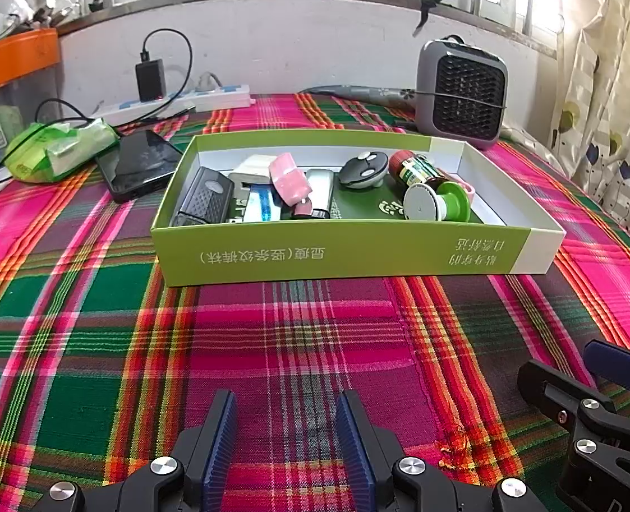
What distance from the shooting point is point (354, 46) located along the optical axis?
1.799 ft

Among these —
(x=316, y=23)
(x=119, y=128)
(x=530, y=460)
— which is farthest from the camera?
(x=316, y=23)

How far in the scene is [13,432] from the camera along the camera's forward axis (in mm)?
90

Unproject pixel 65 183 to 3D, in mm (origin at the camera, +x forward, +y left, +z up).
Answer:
(277, 246, 85)

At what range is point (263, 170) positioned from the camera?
0.751ft

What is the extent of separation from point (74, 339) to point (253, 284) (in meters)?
0.096

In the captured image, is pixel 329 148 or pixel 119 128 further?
pixel 119 128

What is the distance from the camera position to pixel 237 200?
23.3cm

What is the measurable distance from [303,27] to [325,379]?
604 mm

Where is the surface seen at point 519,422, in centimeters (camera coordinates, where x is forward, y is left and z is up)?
(11.5, -8.9, -6.6)

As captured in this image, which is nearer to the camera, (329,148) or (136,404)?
(136,404)

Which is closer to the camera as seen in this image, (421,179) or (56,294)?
(56,294)

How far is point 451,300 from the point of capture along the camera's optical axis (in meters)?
0.173

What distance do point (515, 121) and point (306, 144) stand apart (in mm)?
629

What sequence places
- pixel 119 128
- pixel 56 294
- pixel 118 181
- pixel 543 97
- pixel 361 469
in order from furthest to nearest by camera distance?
pixel 543 97, pixel 119 128, pixel 118 181, pixel 56 294, pixel 361 469

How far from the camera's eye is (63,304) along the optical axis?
5.97 inches

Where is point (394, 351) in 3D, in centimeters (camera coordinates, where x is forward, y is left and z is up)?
(14.3, -3.5, -4.0)

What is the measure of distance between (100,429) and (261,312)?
89 millimetres

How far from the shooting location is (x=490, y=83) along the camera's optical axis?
342 millimetres

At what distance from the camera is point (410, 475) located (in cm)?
6.7

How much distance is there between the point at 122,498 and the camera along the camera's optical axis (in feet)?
0.171

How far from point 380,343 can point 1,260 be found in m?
0.269

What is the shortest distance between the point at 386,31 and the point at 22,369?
0.688 metres
